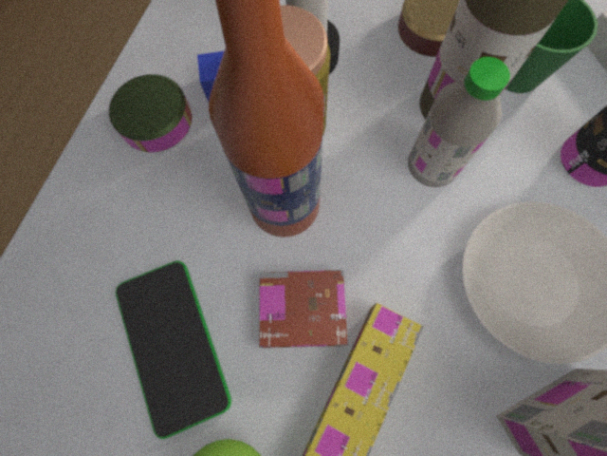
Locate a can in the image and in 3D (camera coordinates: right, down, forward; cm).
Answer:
[151, 113], at (-16.5, -12.4, 44.3)

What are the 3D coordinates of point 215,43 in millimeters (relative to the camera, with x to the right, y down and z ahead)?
(-110, -231, 512)

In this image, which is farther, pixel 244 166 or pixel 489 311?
pixel 489 311

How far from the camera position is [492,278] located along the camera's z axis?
41.2 centimetres

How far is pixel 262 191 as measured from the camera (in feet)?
1.036

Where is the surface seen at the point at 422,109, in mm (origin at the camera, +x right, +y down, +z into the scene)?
(137, -136, 469)

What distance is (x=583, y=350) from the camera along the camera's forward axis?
0.373 meters

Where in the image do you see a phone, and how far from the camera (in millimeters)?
(172,350), 394 millimeters

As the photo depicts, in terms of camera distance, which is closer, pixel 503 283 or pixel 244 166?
pixel 244 166

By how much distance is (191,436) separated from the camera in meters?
0.379

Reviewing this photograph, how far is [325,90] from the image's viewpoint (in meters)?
0.385

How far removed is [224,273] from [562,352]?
1.083ft

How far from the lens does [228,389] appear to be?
1.266 feet

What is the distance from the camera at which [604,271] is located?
40.0 cm

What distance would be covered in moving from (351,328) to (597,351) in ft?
0.725

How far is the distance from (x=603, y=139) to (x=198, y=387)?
17.57 inches

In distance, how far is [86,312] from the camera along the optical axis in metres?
0.415

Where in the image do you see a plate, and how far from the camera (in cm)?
(540, 281), 41.0 cm

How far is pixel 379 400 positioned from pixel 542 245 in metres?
0.233

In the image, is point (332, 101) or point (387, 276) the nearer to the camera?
point (387, 276)
